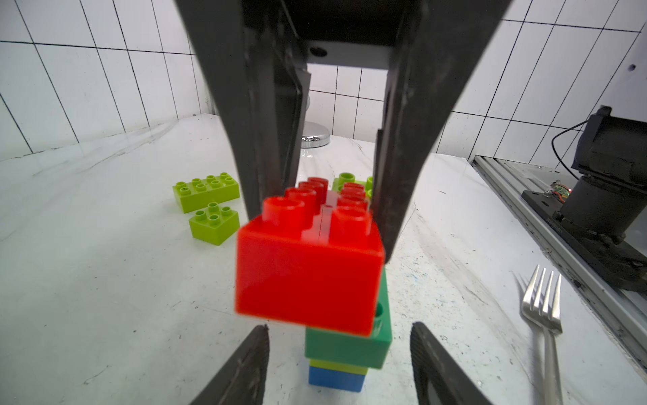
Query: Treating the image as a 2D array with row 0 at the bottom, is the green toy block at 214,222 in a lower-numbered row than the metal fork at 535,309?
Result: no
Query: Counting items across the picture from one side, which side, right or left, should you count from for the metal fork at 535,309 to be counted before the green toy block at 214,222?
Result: right
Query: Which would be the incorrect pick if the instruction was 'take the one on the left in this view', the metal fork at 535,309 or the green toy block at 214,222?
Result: the metal fork
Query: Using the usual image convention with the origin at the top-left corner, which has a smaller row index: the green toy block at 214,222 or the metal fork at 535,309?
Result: the green toy block
